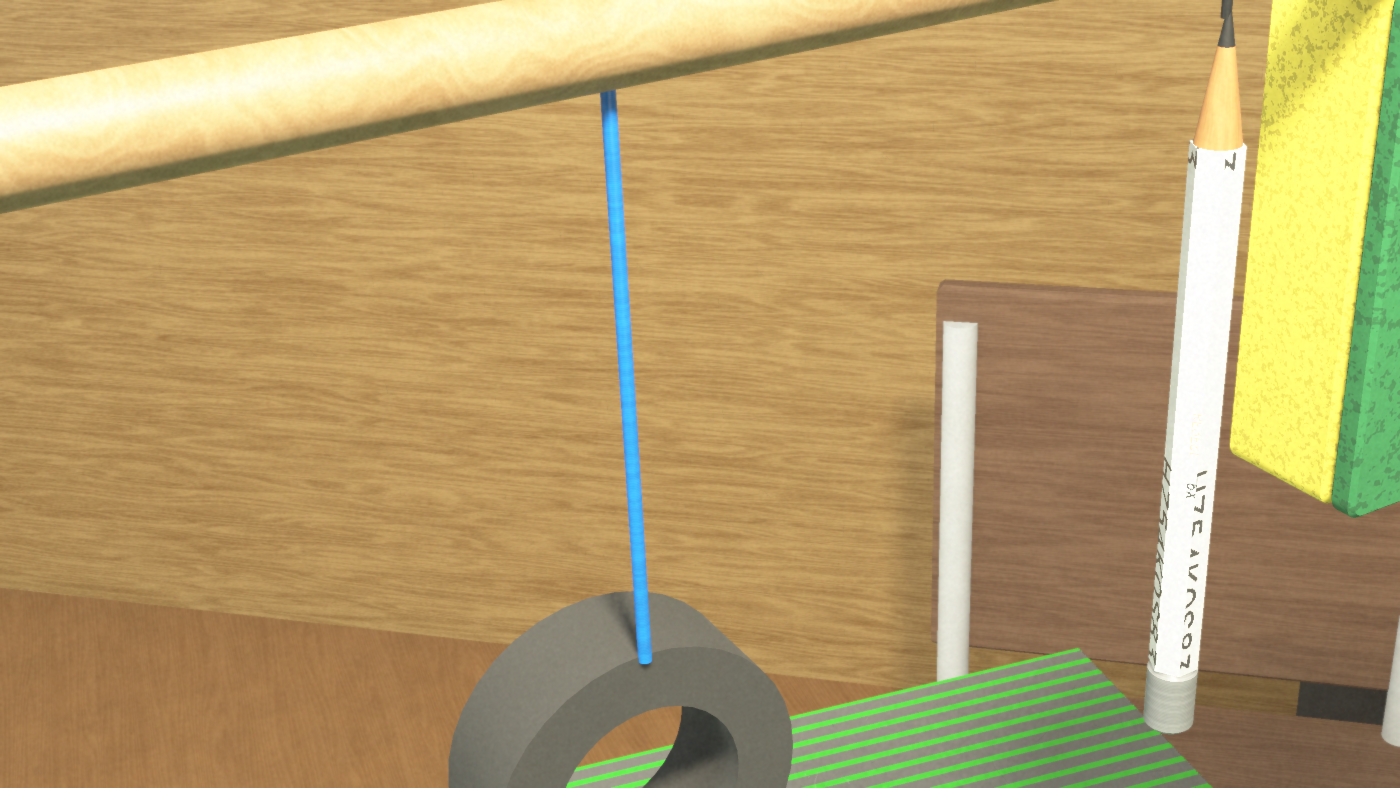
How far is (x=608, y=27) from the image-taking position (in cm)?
22.4

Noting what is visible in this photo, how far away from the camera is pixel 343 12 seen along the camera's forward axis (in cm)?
219.6

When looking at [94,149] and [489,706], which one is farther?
[489,706]

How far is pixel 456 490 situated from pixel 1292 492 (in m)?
1.285

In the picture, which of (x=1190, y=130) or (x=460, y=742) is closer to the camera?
(x=460, y=742)

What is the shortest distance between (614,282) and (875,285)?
194.8 centimetres

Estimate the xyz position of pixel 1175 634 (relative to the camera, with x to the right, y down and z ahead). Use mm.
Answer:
(87, 44, 331)

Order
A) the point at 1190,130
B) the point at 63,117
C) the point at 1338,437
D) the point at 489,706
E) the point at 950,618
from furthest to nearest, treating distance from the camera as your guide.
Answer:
1. the point at 1190,130
2. the point at 950,618
3. the point at 1338,437
4. the point at 489,706
5. the point at 63,117

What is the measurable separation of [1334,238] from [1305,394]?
0.034 metres

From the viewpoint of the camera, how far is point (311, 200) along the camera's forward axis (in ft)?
7.615

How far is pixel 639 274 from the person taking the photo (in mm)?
2249

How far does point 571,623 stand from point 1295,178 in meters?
0.166

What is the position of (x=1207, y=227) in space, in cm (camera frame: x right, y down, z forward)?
(8.3, -2.7, 29.7)

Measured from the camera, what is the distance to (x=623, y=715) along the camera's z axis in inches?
10.80

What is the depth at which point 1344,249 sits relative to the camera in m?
0.337

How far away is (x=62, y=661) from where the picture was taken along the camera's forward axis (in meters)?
2.562

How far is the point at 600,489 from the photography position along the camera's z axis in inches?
94.58

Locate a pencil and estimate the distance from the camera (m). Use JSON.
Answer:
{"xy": [1196, 394], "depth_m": 0.310}
